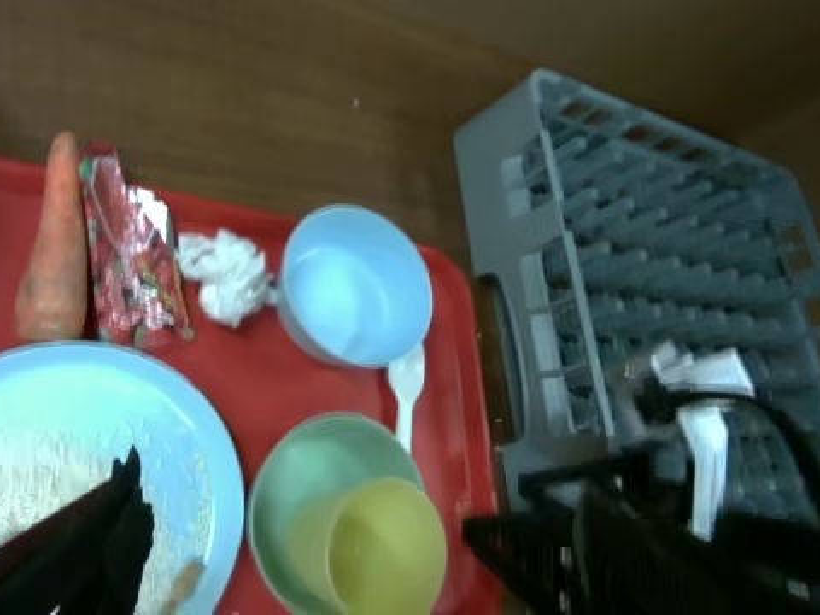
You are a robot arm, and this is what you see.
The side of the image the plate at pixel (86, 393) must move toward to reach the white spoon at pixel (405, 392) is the right.
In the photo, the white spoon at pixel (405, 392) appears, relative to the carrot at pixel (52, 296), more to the right.
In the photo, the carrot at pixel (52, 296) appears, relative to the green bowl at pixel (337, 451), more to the left.
